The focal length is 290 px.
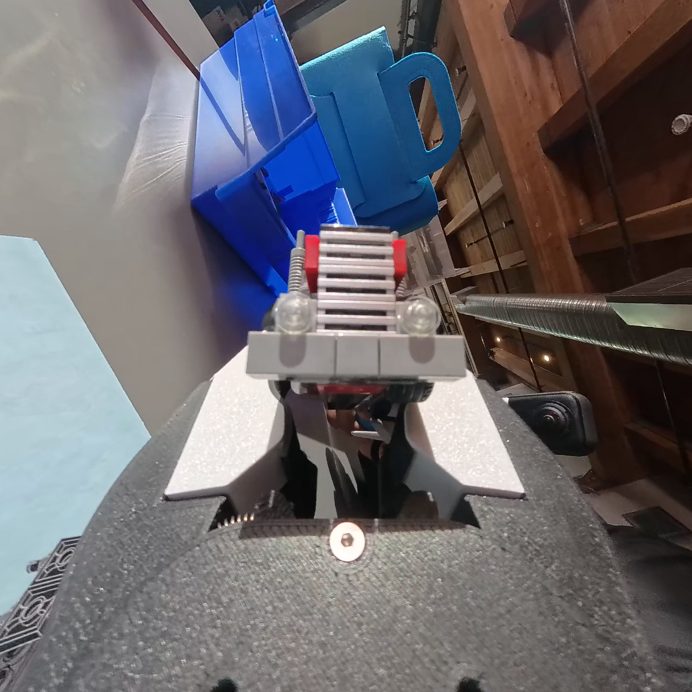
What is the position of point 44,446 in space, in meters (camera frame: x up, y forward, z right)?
(-0.027, 0.079, -0.082)

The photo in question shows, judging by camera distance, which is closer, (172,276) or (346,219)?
(172,276)

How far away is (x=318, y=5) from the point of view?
365.4 centimetres

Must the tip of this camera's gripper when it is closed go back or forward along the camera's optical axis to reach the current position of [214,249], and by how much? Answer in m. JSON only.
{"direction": "forward", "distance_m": 0.058}

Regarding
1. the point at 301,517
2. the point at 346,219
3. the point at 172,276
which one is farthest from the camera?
the point at 346,219

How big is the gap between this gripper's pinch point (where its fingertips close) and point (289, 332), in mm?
95

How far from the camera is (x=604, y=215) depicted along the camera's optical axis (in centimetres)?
322.0

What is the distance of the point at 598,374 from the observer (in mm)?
3530

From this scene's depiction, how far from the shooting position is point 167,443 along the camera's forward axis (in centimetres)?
7.2

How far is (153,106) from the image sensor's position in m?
0.202

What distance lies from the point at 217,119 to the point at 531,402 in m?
0.340

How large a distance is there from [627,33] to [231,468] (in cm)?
406.3

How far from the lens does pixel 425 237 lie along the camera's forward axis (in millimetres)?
1700

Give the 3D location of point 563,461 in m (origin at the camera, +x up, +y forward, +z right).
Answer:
(-1.661, 4.162, 3.113)

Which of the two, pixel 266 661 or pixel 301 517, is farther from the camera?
pixel 301 517

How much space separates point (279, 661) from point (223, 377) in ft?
0.229

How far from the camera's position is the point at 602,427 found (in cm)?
360.1

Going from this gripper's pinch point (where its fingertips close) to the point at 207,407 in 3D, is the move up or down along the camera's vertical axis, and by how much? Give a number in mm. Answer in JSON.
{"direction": "down", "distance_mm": 34}

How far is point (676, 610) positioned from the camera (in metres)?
0.221

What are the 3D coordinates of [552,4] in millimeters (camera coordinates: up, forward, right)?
(3386, 2875, 2044)

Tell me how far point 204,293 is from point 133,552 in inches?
5.99

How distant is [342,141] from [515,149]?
152.67 inches

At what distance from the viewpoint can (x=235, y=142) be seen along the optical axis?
206 mm

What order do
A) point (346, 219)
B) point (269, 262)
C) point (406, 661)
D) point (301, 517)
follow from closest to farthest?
point (406, 661) → point (301, 517) → point (269, 262) → point (346, 219)

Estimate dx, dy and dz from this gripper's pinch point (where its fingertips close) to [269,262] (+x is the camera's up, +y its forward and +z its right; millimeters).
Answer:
(55, 95, -66)

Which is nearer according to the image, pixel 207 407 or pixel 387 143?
pixel 207 407

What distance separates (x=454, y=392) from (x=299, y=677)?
0.069 metres
